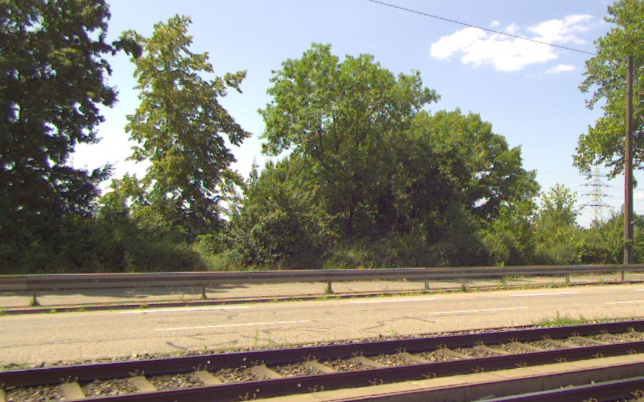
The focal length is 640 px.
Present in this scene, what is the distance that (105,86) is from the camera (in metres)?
22.7

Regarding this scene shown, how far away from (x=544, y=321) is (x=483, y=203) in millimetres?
67768

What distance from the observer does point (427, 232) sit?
31.6 metres

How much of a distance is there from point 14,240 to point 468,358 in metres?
15.8

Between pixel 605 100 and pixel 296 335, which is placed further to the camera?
pixel 605 100

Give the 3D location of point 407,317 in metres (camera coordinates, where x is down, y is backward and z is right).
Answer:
(2.23, -12.51, 1.69)

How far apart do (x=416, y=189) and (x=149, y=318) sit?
1938 cm

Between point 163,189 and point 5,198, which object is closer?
point 5,198

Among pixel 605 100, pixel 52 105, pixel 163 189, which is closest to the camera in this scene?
pixel 52 105

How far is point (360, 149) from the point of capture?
96.4ft

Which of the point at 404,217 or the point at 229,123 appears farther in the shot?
the point at 404,217

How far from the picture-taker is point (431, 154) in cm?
3051

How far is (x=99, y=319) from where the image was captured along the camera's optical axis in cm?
1259

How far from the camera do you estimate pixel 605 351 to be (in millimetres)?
8076

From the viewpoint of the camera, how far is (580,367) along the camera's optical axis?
6522mm

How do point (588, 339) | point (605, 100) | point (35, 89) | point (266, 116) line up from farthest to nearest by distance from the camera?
point (605, 100) > point (266, 116) > point (35, 89) > point (588, 339)

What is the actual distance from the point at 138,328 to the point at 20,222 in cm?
979

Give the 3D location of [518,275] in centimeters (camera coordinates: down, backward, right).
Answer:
(307, -2695, 844)

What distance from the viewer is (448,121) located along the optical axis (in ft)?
238

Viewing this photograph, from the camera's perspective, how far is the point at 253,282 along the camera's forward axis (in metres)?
20.6

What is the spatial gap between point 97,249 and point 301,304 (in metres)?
7.57

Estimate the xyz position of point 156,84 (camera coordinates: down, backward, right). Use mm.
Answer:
(-4297, -25152, -6296)

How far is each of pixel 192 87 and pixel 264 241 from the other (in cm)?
766
